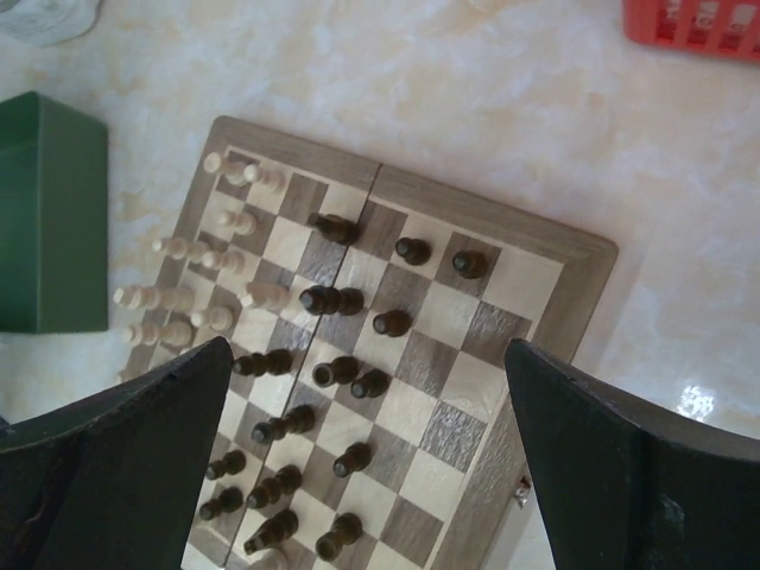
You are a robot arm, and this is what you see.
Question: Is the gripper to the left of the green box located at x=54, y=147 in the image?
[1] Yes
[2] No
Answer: 2

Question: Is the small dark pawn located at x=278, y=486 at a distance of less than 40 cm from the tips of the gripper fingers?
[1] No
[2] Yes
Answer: 2

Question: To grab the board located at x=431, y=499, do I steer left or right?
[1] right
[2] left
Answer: 1

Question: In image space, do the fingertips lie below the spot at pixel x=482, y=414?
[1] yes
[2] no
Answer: 2

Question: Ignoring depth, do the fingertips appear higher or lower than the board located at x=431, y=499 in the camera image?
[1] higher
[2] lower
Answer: 1

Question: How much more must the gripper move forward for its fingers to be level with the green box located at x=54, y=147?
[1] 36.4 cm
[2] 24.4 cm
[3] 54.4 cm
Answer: 2

